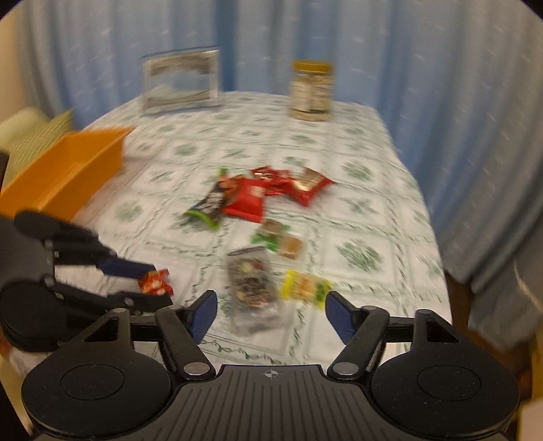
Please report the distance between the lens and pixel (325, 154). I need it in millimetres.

421

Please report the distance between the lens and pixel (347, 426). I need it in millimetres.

38

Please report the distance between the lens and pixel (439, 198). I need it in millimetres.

832

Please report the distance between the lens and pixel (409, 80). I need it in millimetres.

648

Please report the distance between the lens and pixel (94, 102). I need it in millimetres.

923

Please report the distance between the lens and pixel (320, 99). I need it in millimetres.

504

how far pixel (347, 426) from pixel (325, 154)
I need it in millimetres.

431

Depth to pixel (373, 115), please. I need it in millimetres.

627

